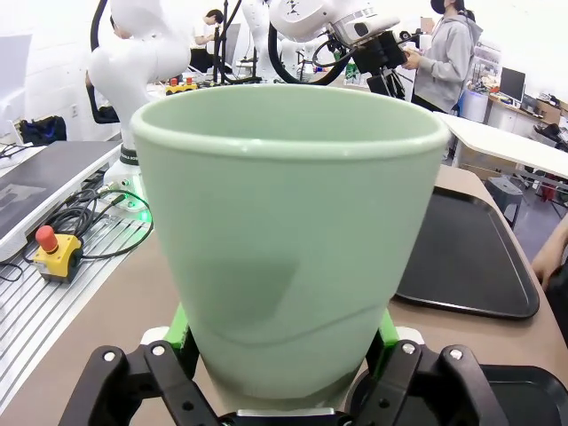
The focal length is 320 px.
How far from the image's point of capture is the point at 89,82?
6.965 ft

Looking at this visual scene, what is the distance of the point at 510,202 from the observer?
190.5 centimetres

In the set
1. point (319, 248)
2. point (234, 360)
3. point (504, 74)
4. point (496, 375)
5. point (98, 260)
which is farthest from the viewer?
point (504, 74)

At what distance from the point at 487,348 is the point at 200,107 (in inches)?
14.66

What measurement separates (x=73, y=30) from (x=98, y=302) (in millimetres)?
3199

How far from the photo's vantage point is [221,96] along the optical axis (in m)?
0.110

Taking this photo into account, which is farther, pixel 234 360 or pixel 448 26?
pixel 448 26

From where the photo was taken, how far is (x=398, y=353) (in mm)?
92

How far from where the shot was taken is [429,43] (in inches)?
61.65

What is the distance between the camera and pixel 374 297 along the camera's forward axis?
78 mm

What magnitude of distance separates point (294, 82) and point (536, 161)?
42.63 inches

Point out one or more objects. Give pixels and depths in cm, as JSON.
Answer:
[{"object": "yellow button box", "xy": [55, 253], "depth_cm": 48.6}]

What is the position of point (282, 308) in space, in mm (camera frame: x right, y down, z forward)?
(-1, 20, 71)

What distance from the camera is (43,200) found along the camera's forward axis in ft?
2.068

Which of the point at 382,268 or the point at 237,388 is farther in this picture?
the point at 237,388

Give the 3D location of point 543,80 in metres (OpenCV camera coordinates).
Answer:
(3.602, -1.956, 3.098)

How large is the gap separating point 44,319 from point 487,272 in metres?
0.725

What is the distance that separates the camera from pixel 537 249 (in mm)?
2041
